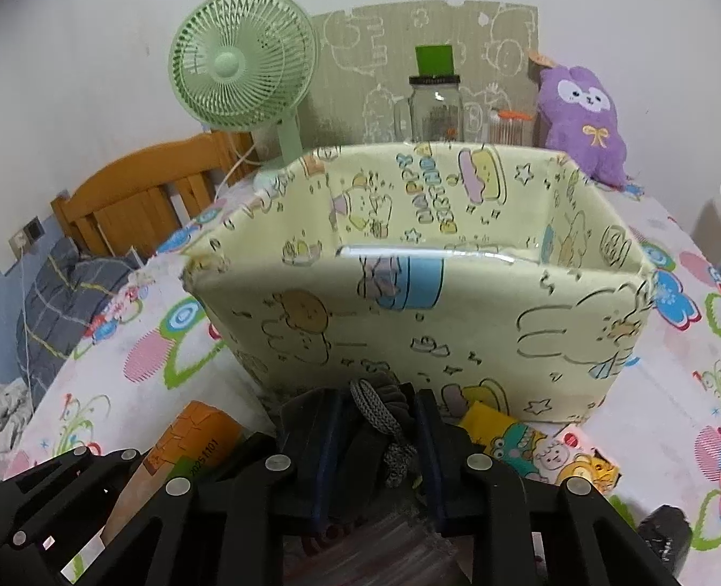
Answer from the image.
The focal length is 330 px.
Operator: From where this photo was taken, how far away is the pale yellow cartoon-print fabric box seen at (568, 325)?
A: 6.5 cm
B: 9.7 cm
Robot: B: 9.7 cm
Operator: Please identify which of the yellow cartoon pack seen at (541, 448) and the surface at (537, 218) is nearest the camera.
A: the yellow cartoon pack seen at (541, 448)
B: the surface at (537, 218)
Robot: A: the yellow cartoon pack seen at (541, 448)
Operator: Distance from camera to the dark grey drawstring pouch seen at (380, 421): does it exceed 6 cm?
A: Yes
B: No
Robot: A: Yes
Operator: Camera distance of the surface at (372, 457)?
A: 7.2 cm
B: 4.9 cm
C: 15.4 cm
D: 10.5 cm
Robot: D: 10.5 cm
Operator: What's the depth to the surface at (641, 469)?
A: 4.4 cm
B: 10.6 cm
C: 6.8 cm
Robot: B: 10.6 cm
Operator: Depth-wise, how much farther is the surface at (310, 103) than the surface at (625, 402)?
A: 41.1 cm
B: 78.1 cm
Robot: A: 41.1 cm
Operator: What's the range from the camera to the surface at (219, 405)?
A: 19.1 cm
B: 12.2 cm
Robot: A: 19.1 cm
